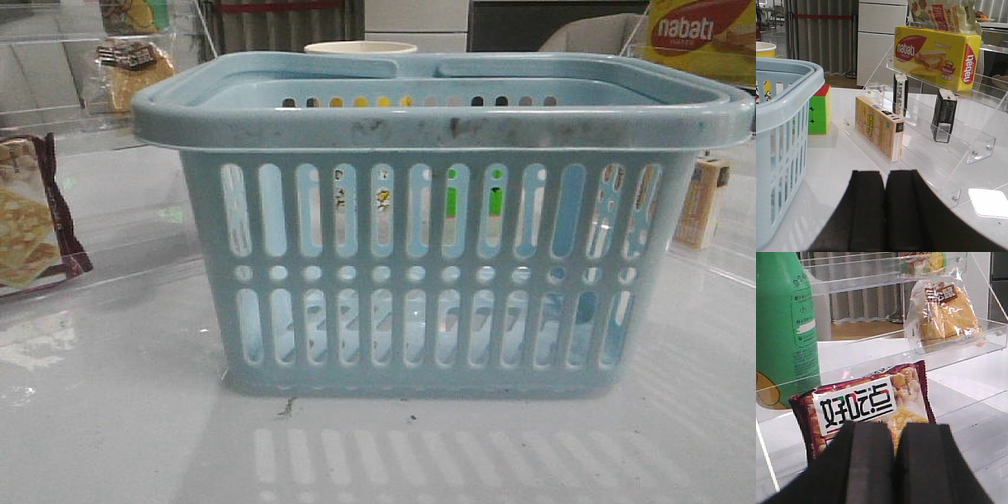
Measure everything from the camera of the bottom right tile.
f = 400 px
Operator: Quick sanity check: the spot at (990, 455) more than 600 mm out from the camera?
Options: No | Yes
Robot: No
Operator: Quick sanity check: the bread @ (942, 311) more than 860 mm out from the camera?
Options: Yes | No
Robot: No
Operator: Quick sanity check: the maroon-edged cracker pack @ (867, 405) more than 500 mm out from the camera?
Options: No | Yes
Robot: No
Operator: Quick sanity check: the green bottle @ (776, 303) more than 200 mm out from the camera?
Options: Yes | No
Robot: Yes
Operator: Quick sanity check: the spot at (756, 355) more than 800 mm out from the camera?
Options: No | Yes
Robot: No
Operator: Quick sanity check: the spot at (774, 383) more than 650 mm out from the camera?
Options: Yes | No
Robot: No
